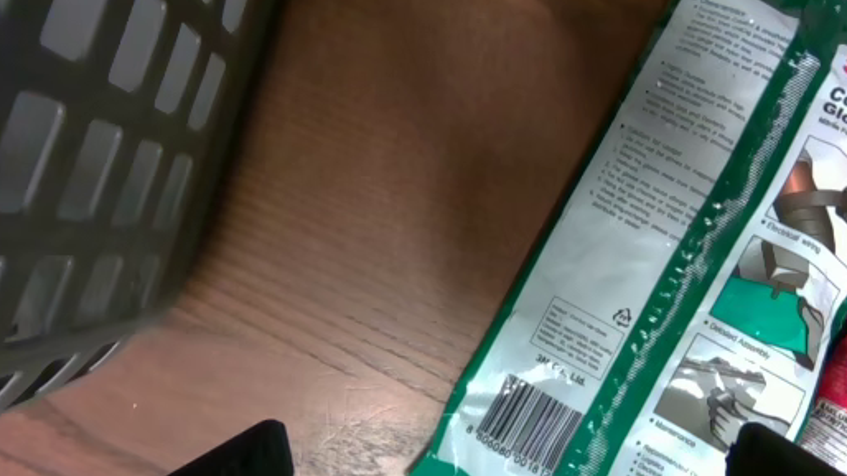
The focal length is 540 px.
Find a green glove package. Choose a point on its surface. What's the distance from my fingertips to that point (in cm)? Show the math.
Where the fingertips would meet: at (496, 457), depth ≈ 9.5 cm
Green glove package: at (808, 81), depth ≈ 22.2 cm
Forward = object depth - fingertip depth = 22.2 - 9.5 = 12.7 cm
Right of the fingertips ≈ 12.9 cm
Down from the fingertips ≈ -11.2 cm
Distance = √(forward² + right² + down²) = √(12.7² + 12.9² + (-11.2)²) = 21.3 cm
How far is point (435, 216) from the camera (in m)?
0.234
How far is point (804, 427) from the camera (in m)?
0.222
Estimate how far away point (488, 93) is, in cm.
23.5
